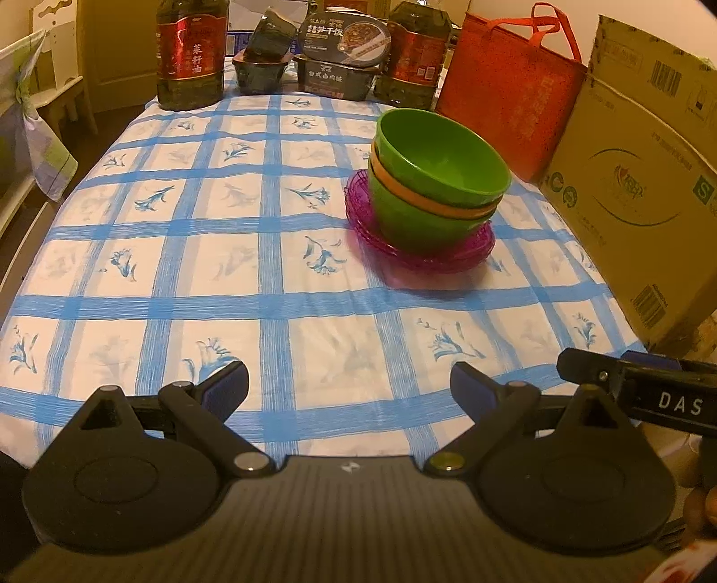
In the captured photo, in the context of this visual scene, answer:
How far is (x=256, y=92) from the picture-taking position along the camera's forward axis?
2.167ft

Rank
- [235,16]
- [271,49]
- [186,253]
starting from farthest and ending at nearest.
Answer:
[235,16] → [271,49] → [186,253]

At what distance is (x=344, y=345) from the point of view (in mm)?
305

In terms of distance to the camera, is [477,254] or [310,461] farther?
[477,254]

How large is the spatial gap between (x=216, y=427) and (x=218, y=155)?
497mm

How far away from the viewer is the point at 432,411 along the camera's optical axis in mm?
275

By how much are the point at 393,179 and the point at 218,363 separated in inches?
9.00

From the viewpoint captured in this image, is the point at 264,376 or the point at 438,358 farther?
the point at 438,358

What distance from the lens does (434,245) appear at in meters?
0.341

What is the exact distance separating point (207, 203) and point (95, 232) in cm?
15.9

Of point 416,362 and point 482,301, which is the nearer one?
point 416,362

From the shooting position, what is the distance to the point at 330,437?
248 millimetres

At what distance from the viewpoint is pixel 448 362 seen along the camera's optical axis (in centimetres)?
30.5

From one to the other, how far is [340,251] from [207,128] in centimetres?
38.9

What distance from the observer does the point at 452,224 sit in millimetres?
310

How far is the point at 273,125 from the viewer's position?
565 millimetres

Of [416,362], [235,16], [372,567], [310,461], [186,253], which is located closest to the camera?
[372,567]

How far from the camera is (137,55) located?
53.55 inches

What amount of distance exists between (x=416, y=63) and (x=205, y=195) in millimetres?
583

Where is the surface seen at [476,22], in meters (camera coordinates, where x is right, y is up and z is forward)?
(0.284, 0.587, 0.538)

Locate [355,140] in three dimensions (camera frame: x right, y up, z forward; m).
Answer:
(0.010, 0.260, 0.567)

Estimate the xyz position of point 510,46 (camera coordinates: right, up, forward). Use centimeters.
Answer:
(32.9, 48.5, 49.7)

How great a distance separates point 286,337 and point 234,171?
0.931ft
